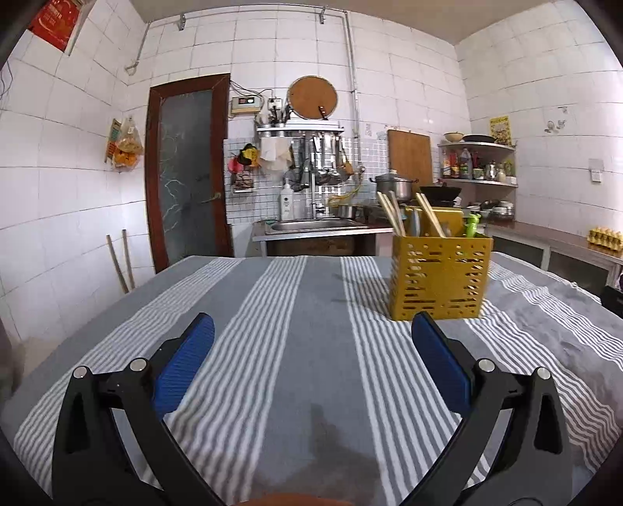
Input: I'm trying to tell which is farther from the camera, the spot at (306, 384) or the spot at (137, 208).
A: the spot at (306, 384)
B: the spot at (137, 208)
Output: B
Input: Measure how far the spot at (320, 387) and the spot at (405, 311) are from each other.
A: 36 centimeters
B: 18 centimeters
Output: B
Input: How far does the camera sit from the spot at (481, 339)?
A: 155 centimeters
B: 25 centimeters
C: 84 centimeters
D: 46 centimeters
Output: B
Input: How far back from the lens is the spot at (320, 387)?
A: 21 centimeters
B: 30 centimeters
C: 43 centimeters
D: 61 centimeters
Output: A
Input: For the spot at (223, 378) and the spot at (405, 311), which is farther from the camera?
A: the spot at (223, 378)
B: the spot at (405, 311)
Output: B
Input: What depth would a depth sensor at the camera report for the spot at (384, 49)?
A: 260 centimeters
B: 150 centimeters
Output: B
